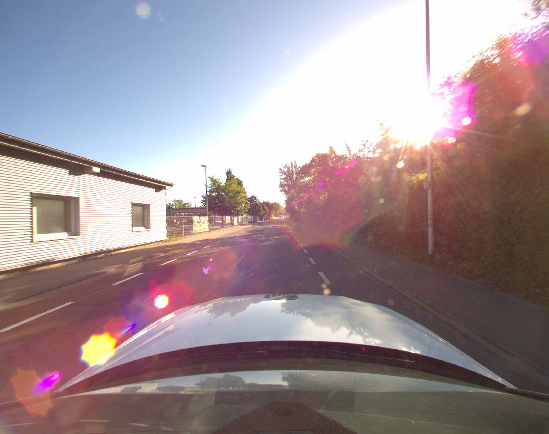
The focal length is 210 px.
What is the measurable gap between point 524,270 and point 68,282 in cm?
1014

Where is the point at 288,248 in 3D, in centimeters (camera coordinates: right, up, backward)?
(45, -149, -948)

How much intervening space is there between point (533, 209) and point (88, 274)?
34.6ft

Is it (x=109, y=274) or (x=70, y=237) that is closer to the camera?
(x=109, y=274)

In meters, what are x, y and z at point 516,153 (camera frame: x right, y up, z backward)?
(4.80, 1.25, -4.14)

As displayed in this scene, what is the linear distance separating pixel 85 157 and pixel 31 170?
1.50 meters

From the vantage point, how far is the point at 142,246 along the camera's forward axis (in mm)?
11354

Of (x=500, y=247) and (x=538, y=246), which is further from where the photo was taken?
(x=500, y=247)

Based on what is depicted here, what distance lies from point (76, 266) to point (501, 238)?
11.9 metres

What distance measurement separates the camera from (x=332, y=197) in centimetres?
1712

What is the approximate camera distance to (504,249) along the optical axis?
161 inches

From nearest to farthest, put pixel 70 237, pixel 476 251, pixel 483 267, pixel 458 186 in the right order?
pixel 483 267 → pixel 476 251 → pixel 458 186 → pixel 70 237

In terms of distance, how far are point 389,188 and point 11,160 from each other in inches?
489

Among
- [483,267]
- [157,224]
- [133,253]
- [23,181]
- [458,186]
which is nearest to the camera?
[483,267]

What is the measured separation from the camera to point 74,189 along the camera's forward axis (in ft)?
24.7

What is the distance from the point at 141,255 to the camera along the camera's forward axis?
875cm

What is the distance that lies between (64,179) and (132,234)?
388 cm

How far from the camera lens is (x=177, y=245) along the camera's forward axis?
1196cm

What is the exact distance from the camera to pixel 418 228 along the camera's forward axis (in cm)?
656

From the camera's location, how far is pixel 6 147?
5.69 m

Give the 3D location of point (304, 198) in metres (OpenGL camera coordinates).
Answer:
(2.84, 1.83, -22.43)

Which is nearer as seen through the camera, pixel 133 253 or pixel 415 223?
pixel 415 223

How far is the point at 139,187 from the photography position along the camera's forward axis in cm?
1101
